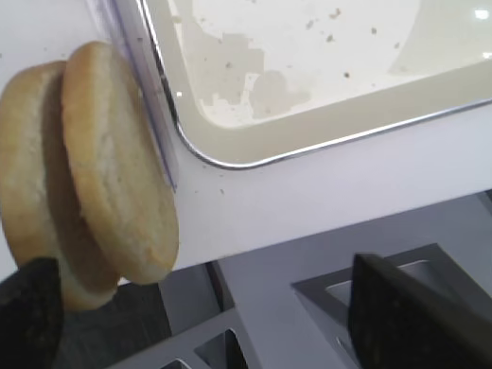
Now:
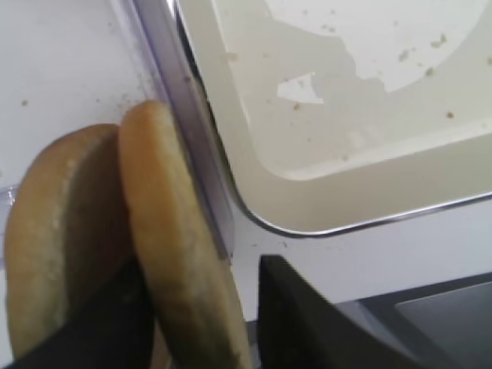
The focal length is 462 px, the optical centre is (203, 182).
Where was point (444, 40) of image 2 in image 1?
[339, 12]
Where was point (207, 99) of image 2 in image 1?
[155, 48]
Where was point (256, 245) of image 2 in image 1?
[198, 192]
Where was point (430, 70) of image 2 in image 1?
[330, 37]
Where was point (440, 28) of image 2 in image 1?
[337, 3]
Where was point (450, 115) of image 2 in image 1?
[347, 75]
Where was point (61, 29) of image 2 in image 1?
out of view
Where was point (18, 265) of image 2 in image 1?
[5, 140]
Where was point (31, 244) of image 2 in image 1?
[16, 125]
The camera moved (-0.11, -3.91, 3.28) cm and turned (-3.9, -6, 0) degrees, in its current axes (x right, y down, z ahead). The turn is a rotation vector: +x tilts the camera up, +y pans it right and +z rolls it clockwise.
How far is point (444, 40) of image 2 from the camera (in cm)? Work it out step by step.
In image 1: (339, 12)
Lens distortion: small
With the camera's turn undone = (339, 12) rotated by (3.9, 6, 0) degrees = (398, -32)
Disparity in y = -32 - 40 = -72 px
Pixels from centre = -32 - 182 = -214 px
Depth = (focal length · move down - pixels from centre · move ahead) / disparity = (462 · (-3.91) - (-214) · 3.28) / (-72) = (-1806.42 - (-701.92)) / (-72) = -1104.5 / (-72) = 15.3 cm
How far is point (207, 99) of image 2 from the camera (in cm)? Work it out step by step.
In image 1: (155, 48)
Lens distortion: small
With the camera's turn undone = (155, 48) rotated by (3.9, 6, 0) degrees = (203, 14)
Disparity in y = 14 - 99 = -85 px
Pixels from centre = 14 - 182 = -168 px
Depth = (focal length · move down - pixels from centre · move ahead) / disparity = (462 · (-3.91) - (-168) · 3.28) / (-85) = (-1806.42 - (-551.04)) / (-85) = -1255.38 / (-85) = 14.8 cm
